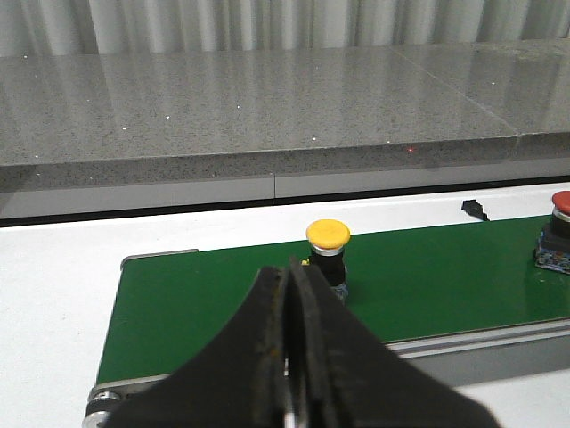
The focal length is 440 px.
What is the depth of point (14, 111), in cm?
76.2
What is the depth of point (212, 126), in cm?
70.3
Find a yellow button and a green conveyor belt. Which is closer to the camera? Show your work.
Yellow button: pixel (325, 234), depth ≈ 36.1 cm
Green conveyor belt: pixel (443, 280), depth ≈ 42.7 cm
Compare the depths: 36.1 < 42.7
Answer: yellow button
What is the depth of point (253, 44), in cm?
114.0
